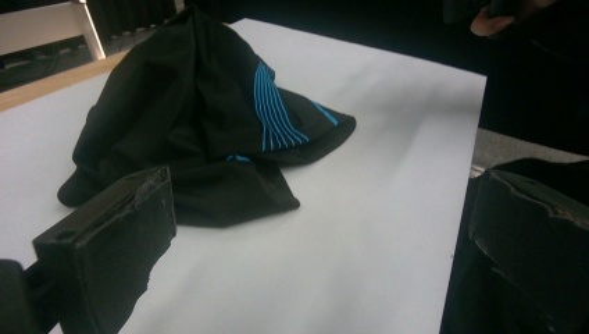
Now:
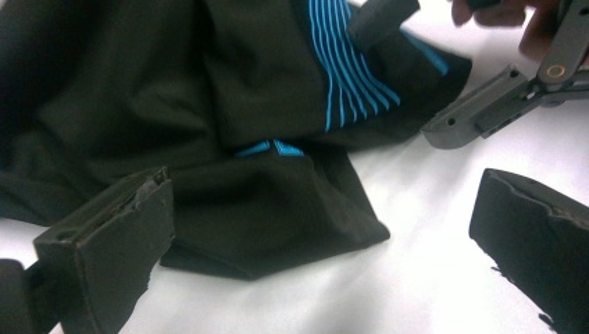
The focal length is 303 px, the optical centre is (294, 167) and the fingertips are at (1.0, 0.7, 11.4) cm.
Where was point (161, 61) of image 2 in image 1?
[180, 118]
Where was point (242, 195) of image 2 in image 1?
[218, 180]
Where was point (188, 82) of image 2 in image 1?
[192, 129]
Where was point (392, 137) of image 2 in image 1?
[306, 159]
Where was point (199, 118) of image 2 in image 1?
[196, 146]
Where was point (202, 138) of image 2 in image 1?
[198, 155]
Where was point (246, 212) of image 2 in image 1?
[221, 189]
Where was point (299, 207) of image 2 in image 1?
[247, 185]
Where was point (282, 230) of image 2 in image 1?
[239, 198]
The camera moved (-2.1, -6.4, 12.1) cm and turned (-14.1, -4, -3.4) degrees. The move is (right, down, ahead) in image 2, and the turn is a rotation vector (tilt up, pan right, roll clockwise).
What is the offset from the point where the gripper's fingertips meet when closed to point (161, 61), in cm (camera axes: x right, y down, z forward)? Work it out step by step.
Match in image 1: (180, 118)
Lens distortion: small
With the camera's turn undone = (180, 118) rotated by (14.1, 4, 3.4) degrees = (202, 32)
Disparity in x = 202 - 161 = 41 px
Pixels from centre = 202 - 294 = -92 px
Depth = (focal length * move right - pixels from centre * move ahead) / disparity = (303 * (-2.1) - (-92) * 12.1) / 41 = (-636.3 - (-1113.2)) / 41 = 476.9 / 41 = 11.6 cm
Right of the camera = (x - centre x) * depth / focal length = (161 - 294) * 11.6 / 303 = -5.1 cm
Down from the camera = (y - centre y) * depth / focal length = (61 - 167) * 11.6 / 303 = -4.1 cm
From the fingertips = (right, down, depth) - fingertips = (-5.1, -4.1, 11.6) - (1.0, 0.7, 11.4) = (-6.1, -4.8, 0.2) cm
Between the fingers? no
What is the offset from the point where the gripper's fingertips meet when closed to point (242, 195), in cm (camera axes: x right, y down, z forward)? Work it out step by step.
Match in image 1: (218, 180)
Lens distortion: small
With the camera's turn undone = (218, 180) rotated by (14.1, 4, 3.4) degrees = (240, 101)
Disparity in y = 101 - 195 = -94 px
Pixels from centre = 101 - 167 = -66 px
Depth = (focal length * move down - pixels from centre * move ahead) / disparity = (303 * (-6.4) - (-66) * 12.1) / (-94) = (-1939.2 - (-798.6)) / (-94) = -1140.6 / (-94) = 12.1 cm
Right of the camera = (x - centre x) * depth / focal length = (242 - 294) * 12.1 / 303 = -2.1 cm
Down from the camera = (y - centre y) * depth / focal length = (195 - 167) * 12.1 / 303 = 1.1 cm
From the fingertips = (right, down, depth) - fingertips = (-2.1, 1.1, 12.1) - (1.0, 0.7, 11.4) = (-3.1, 0.4, 0.7) cm
Between the fingers? maybe
